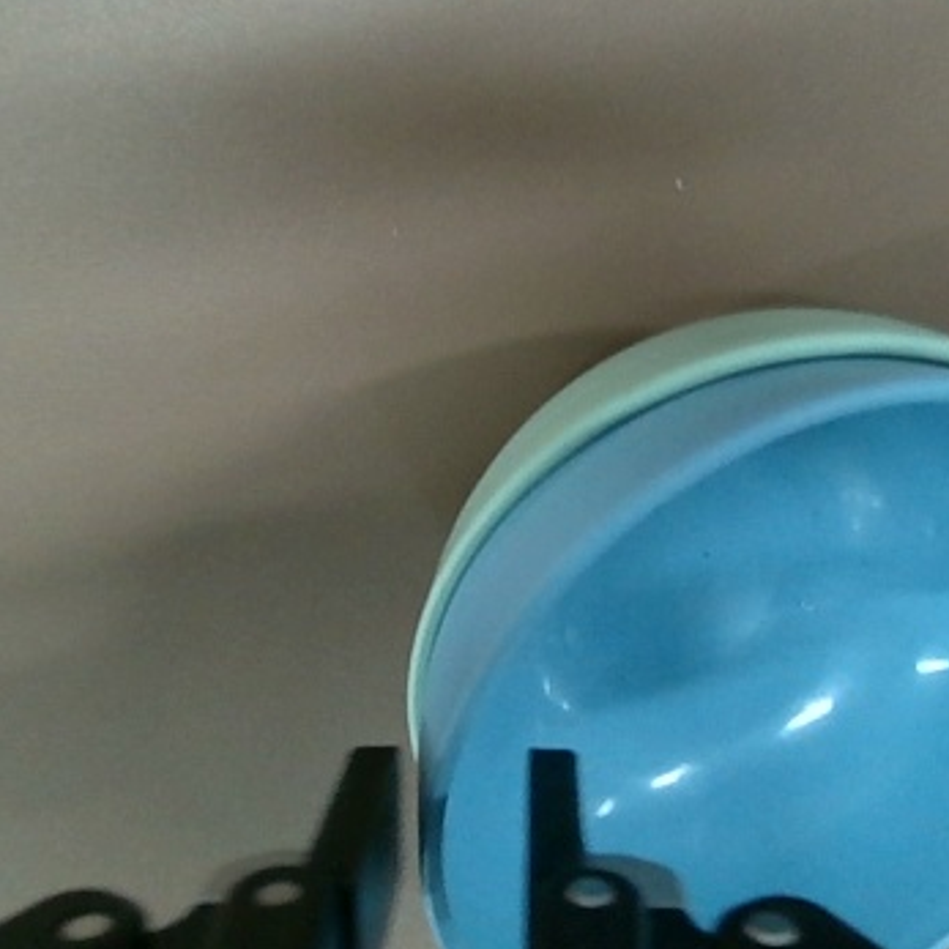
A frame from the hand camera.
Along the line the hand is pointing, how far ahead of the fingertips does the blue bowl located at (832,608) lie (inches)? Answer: 2 inches
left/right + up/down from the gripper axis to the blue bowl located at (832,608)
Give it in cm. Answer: right 7 centimeters, up 2 centimeters
